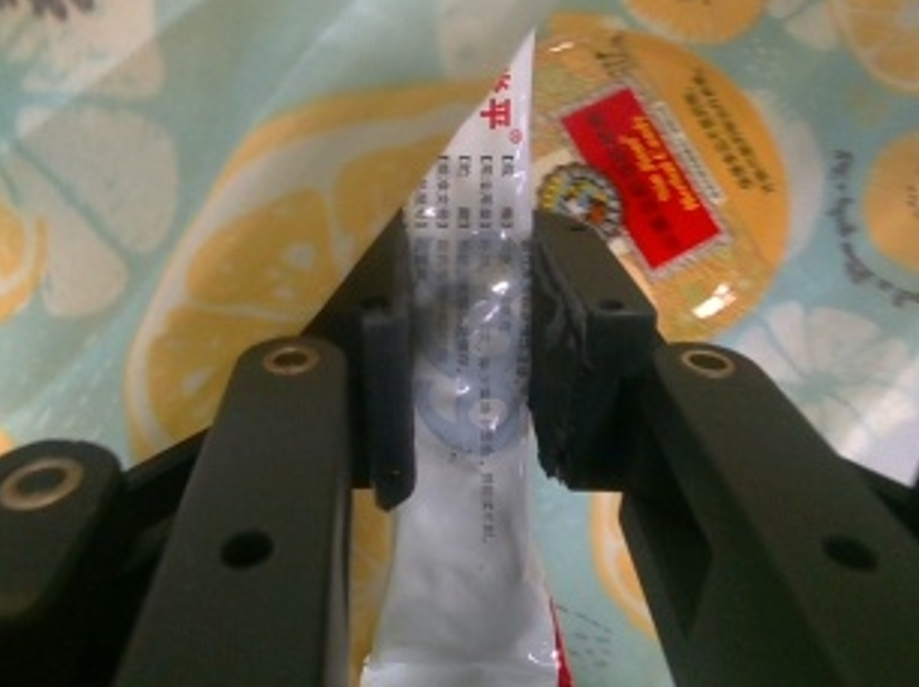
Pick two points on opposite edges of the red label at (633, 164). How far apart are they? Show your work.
Physical size ≈ 3.7 cm
Opposite edges: (595, 99), (687, 253)
Size in the image = √((687 − 595)² + (253 − 99)²) = 179 px
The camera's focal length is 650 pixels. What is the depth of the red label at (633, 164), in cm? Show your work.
Distance from the camera = focal length × physical size ÷ size in the image = 650 × 3.7 ÷ 179 = 13.4 cm
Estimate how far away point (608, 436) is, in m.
0.080
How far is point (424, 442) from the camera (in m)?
0.100
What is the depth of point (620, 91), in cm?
13.6
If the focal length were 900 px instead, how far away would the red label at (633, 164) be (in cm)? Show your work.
Distance from the camera = focal length × physical size ÷ size in the image = 900 × 3.7 ÷ 179 = 18.6 cm
